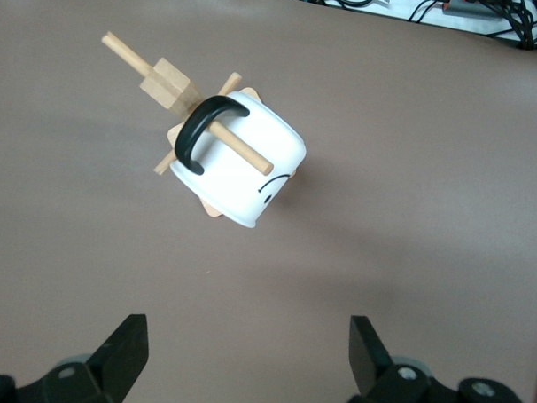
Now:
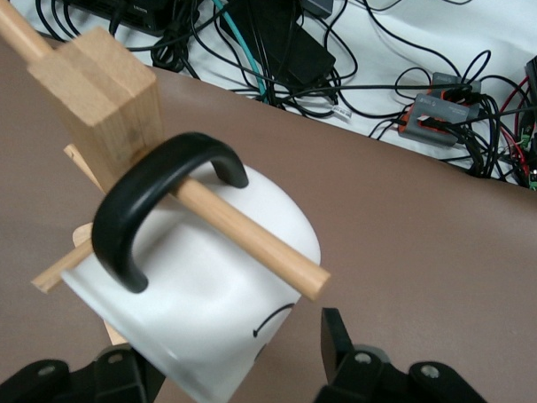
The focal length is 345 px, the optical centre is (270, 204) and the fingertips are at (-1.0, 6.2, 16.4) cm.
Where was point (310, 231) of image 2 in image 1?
[295, 136]
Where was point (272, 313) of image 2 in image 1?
[270, 180]
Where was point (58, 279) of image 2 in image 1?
[166, 167]
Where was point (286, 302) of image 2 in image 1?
[279, 174]
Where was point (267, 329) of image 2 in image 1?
[269, 188]
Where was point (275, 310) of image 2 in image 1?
[271, 178]
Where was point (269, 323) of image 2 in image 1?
[269, 185]
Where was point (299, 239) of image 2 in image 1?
[283, 143]
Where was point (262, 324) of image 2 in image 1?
[263, 186]
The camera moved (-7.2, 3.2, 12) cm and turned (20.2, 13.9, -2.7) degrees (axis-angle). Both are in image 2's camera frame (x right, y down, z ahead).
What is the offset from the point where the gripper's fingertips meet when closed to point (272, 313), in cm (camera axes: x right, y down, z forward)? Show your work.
Same point in image 1: (270, 180)
Lens distortion: small
Corrected for the turn = (270, 180) rotated by (-20.2, -13.9, 2.7) degrees = (180, 304)
Shift in x = 180 - 272 = -92 px
Pixels from centre = 180 - 270 = -90 px
Depth = (focal length · move right - pixels from centre · move ahead) / shift = (345 · (-7.2) - (-90) · 12) / (-92) = (-2484 - (-1080)) / (-92) = -1404 / (-92) = 15.3 cm
Right of the camera = (x - centre x) · depth / focal length = (272 - 270) · 15.3 / 345 = 0.1 cm
Down from the camera = (y - centre y) · depth / focal length = (313 - 204) · 15.3 / 345 = 4.8 cm
From the fingertips = (right, down, depth) - fingertips = (0.1, 4.8, 15.3) - (-1.0, 6.2, 16.4) = (1.1, -1.4, -1.1) cm
Between the fingers? maybe
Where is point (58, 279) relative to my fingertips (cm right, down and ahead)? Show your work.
Same point in image 1: (166, 167)
Lens distortion: small
Corrected for the turn = (166, 167) rotated by (-20.2, -13.9, 2.7) degrees = (60, 286)
Shift in y = 286 - 279 = 7 px, too small to triangulate
Depth ≈ 17.2 cm
Right of the camera = (x - centre x) · depth / focal length = (58 - 270) · 17.2 / 345 = -10.6 cm
Down from the camera = (y - centre y) · depth / focal length = (279 - 204) · 17.2 / 345 = 3.7 cm
From the fingertips = (right, down, depth) - fingertips = (-10.6, 3.7, 17.2) - (-1.0, 6.2, 16.4) = (-9.6, -2.5, 0.8) cm
Between the fingers? no
